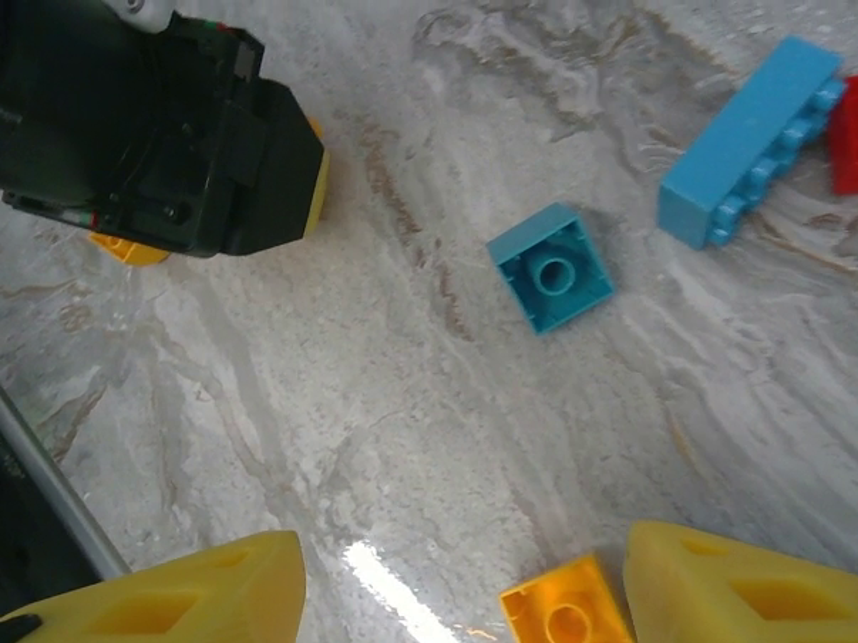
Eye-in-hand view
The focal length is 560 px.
Operator: If the teal lego located at x=555, y=266 started tipping sideways toward the long blue lego located at x=747, y=135, which side of the teal lego located at x=555, y=266, left or right as the camera sees it, would need a brace?
Robot: right
Operator: Would turning the camera right reduce the error in centring the long blue lego located at x=747, y=135?
Robot: yes
Operator: After a left-right mirror of this image, would the orange lego located at x=576, y=626 sit in the left or right half?
Robot: left
